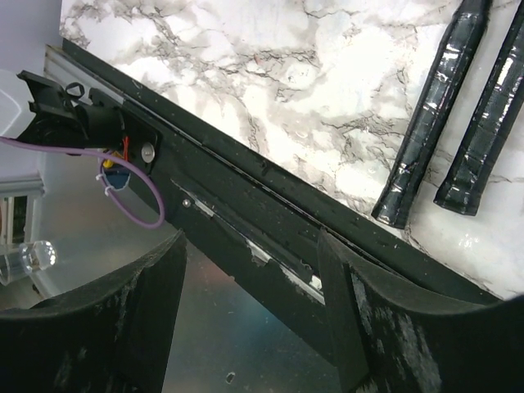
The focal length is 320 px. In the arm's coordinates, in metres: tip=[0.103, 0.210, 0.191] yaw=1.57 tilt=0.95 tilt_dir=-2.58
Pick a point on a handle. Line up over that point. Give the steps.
Handle: pixel (464, 32)
Where the gripper would land: (374, 200)
Error right in the picture ≈ 0.067 m
Error up in the picture ≈ 0.124 m
Picture right, in the arm's axes = (cos(yaw), sin(yaw)) = (cos(1.57), sin(1.57)) = (0.001, 1.000)
Picture up, in the arm's axes = (-sin(yaw), cos(yaw)) = (-1.000, 0.001)
Move = error right × picture right + error up × picture up = 0.067 × (0.001, 1.000) + 0.124 × (-1.000, 0.001) = (-0.124, 0.067) m
New position = tip + move = (0.103, 0.210) + (-0.124, 0.067) = (-0.021, 0.277) m
Distance to move = √((-0.124)² + 0.067²) = 0.141 m
Lined up before the move (within 0.02 m)? 0.141 ≥ 0.02, so no
